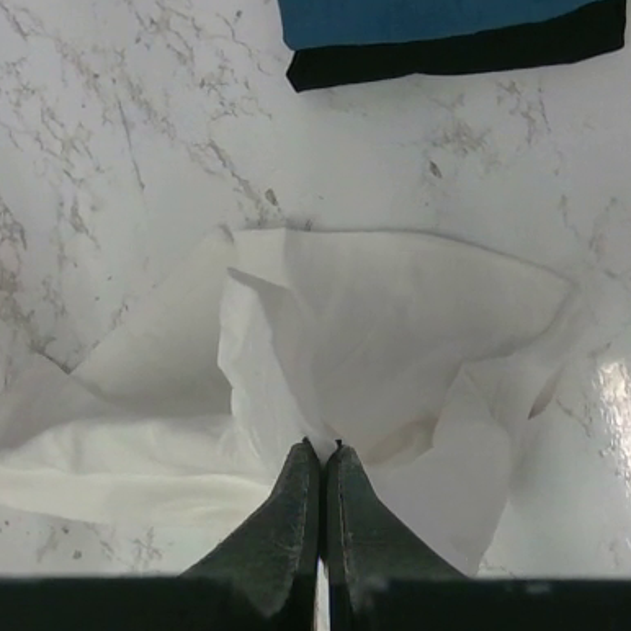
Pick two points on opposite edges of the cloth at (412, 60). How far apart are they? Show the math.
Actual span ~ 22.5 cm
Edge pixels: (292, 81), (626, 24)
Span in the image = sqrt((626 - 292)**2 + (81 - 24)**2) = 339 px
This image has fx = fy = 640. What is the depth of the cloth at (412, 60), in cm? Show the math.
Depth = focal length * actual span / span in the image = 640 * 22.5 / 339 = 42.5 cm
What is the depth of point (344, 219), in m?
0.482
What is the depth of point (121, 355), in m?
0.554
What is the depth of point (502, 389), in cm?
44.0
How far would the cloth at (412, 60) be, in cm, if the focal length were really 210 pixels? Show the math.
Depth = focal length * actual span / span in the image = 210 * 22.5 / 339 = 13.9 cm
